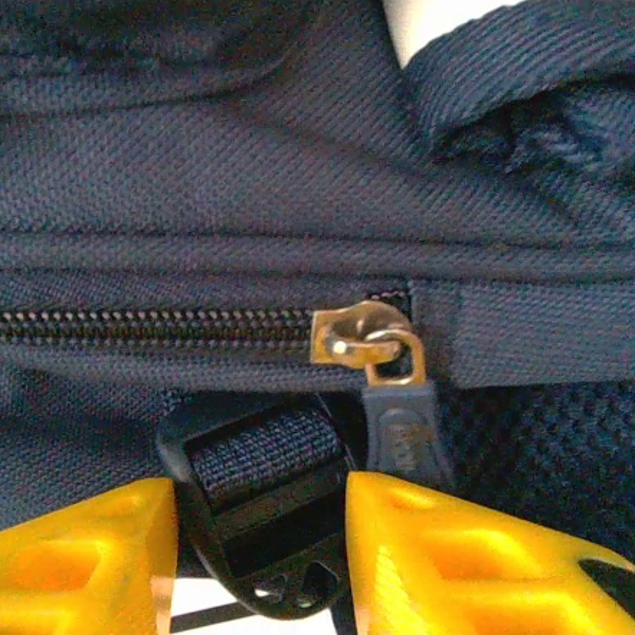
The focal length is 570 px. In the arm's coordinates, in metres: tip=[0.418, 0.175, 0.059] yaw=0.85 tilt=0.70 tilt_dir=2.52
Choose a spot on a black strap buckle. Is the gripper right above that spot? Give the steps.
Black strap buckle: at (254, 500)
Spot straight below the gripper: (258, 505)
Gap right in the picture ≈ -0.001 m
Gap up in the picture ≈ 0.001 m
Picture right, in the arm's axes = (cos(yaw), sin(yaw)) = (cos(0.85), sin(0.85)) = (0.660, 0.751)
Picture up, in the arm's axes = (-sin(yaw), cos(yaw)) = (-0.751, 0.660)
Move = gap right × picture right + gap up × picture up = -0.001 × (0.660, 0.751) + 0.001 × (-0.751, 0.660) = (-0.001, 0.000) m
Target = tip + move = (0.418, 0.175) + (-0.001, 0.000) = (0.417, 0.175) m
Distance to move = √((-0.001)² + 0.000²) = 0.001 m
Lined up (within 0.02 m)? 0.001 < 0.02, so yes
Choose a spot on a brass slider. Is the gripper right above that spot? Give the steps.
Brass slider: at (369, 334)
Spot straight below the gripper: (258, 505)
Gap right in the picture ≈ 0.019 m
Gap up in the picture ≈ 0.026 m
Picture right, in the arm's axes = (cos(yaw), sin(yaw)) = (cos(0.85), sin(0.85)) = (0.660, 0.751)
Picture up, in the arm's axes = (-sin(yaw), cos(yaw)) = (-0.751, 0.660)
Move = gap right × picture right + gap up × picture up = 0.019 × (0.660, 0.751) + 0.026 × (-0.751, 0.660) = (-0.007, 0.031) m
Target = tip + move = (0.418, 0.175) + (-0.007, 0.031) = (0.411, 0.206) m
Distance to move = √((-0.007)² + 0.031²) = 0.032 m
Lined up (within 0.02 m)? 0.032 ≥ 0.02, so no
